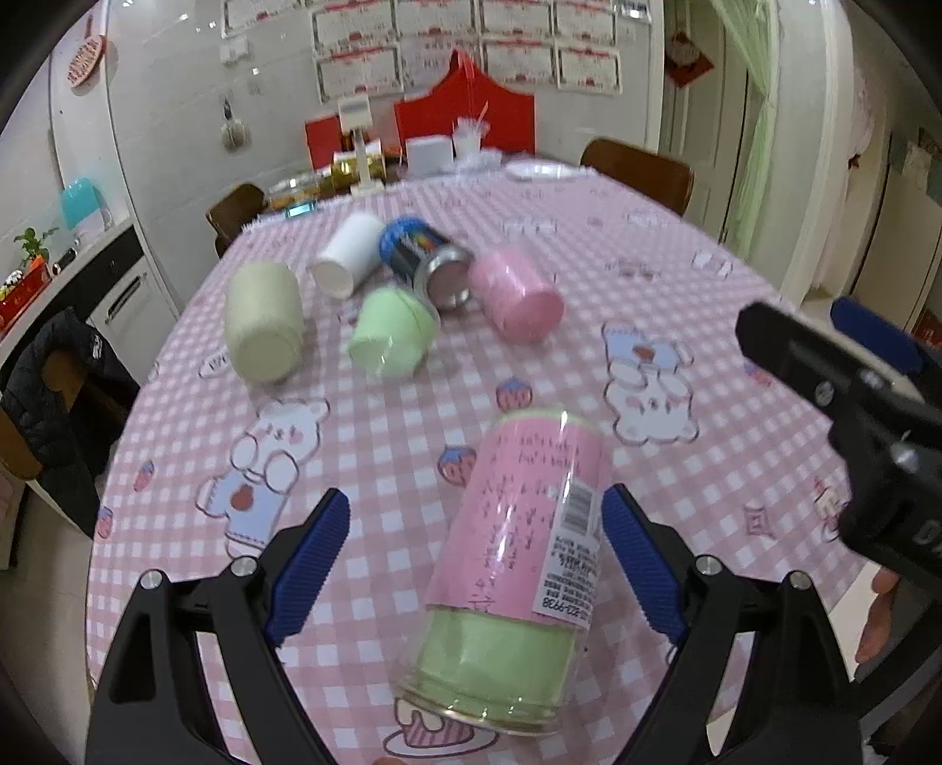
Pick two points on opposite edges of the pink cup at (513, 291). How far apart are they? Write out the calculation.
True size ≈ 8.4 cm
Edge pixels: (487, 254), (546, 336)
Size in the image = √((546 - 487)² + (336 - 254)²) = 101 px
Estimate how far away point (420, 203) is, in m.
0.58
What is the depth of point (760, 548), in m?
0.16
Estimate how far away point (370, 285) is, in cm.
38.1
